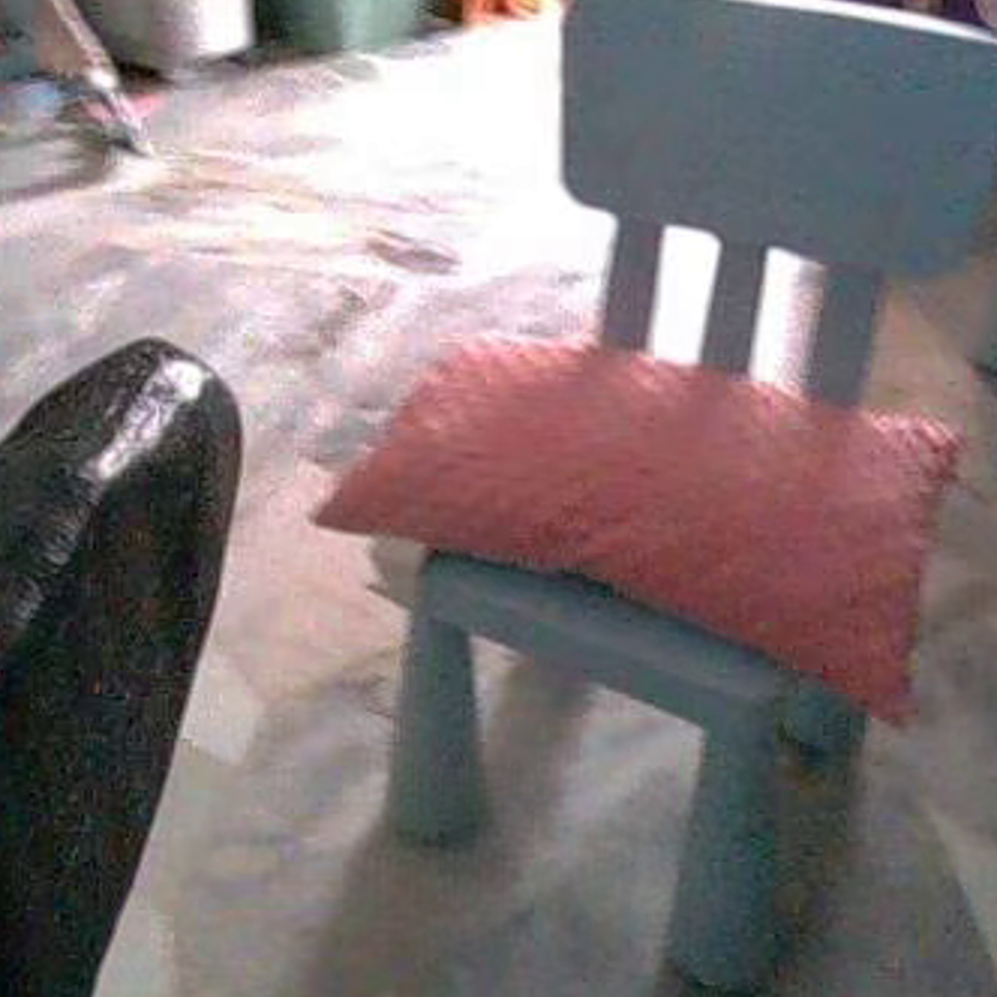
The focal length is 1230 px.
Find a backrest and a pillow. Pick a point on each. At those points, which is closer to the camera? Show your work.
Backrest: at (806, 94), depth ≈ 95.7 cm
Pillow: at (752, 512), depth ≈ 86.7 cm
Compare the depths: 86.7 < 95.7
Closer to the camera: pillow
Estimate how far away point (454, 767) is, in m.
1.04
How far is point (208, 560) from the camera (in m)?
0.10
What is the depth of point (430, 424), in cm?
96.2
